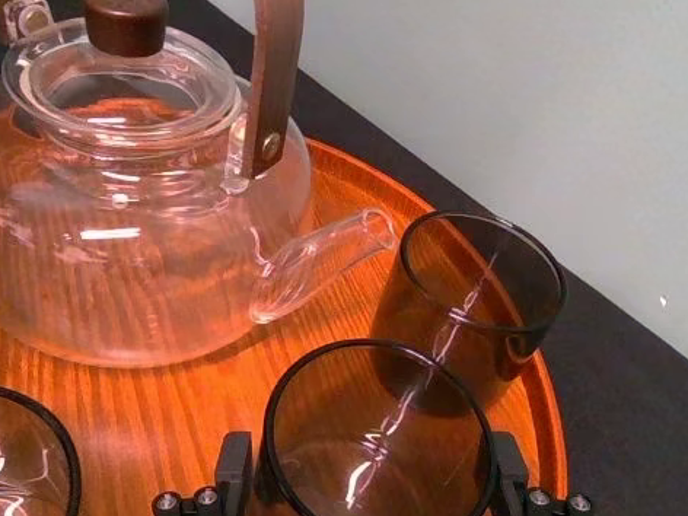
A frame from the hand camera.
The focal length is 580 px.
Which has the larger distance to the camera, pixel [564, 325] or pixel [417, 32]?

pixel [417, 32]

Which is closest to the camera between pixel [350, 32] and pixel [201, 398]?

pixel [201, 398]

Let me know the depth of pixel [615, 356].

293 millimetres

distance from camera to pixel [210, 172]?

198 millimetres

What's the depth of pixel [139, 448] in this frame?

204 millimetres

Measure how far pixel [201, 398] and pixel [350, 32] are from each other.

300 millimetres

